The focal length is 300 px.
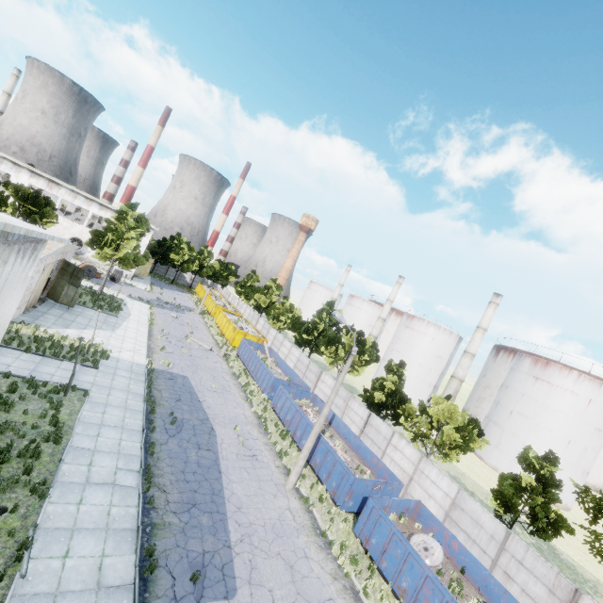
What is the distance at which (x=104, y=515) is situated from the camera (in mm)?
10883

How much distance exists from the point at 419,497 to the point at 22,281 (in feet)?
83.1

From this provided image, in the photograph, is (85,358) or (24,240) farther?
(85,358)

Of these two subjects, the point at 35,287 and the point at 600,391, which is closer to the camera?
the point at 35,287

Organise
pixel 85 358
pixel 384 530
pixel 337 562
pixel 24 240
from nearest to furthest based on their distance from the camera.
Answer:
pixel 24 240 < pixel 337 562 < pixel 384 530 < pixel 85 358

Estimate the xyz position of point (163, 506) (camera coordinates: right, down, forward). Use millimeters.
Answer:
(-5673, 8422, 12391)

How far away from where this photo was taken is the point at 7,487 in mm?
9969

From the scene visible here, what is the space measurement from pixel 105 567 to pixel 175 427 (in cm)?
872

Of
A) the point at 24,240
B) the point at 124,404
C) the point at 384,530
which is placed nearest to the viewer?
the point at 24,240

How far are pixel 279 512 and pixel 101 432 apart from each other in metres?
9.62

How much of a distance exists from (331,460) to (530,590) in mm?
11151

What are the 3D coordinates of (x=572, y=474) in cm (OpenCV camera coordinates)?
(3512, 2242, 3909)

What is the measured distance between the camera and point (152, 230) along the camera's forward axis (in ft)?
170

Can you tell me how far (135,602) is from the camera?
8750 mm

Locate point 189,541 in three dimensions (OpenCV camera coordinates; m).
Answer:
(-4.25, 9.12, 11.47)

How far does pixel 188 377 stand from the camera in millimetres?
25469

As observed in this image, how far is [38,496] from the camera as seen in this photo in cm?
1039

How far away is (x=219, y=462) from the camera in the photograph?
16.7 meters

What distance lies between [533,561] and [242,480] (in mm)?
15229

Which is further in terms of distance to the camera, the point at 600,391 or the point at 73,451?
the point at 600,391

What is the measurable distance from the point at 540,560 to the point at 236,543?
14986 mm

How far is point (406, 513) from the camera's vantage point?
17.8 metres

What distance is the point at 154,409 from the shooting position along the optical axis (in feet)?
59.6
